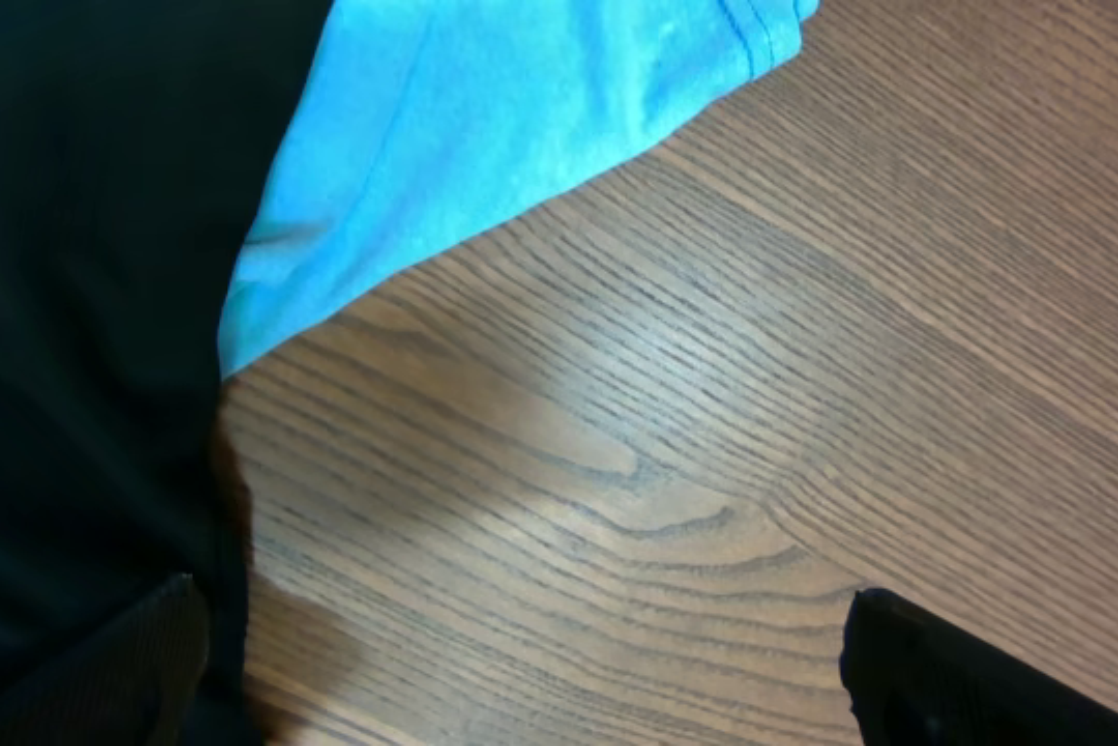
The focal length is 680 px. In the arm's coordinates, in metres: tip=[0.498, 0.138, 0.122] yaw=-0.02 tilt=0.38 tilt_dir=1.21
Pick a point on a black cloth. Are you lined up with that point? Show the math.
Black cloth: pixel (77, 117)
Spot straight below the gripper: (474, 438)
Gap right in the picture ≈ -0.110 m
Gap up in the picture ≈ 0.093 m
Picture right, in the arm's axes = (cos(yaw), sin(yaw)) = (cos(-0.02), sin(-0.02)) = (1.000, -0.020)
Picture up, in the arm's axes = (-sin(yaw), cos(yaw)) = (0.020, 1.000)
Move = gap right * picture right + gap up * picture up = -0.110 * (1.000, -0.020) + 0.093 * (0.020, 1.000) = (-0.108, 0.095) m
Goal = tip + move = (0.498, 0.138) + (-0.108, 0.095) = (0.390, 0.233) m
Length of the move = sqrt((-0.108)^2 + 0.095^2) = 0.144 m
Lined up (within 0.02 m)? 0.144 >= 0.02, so no
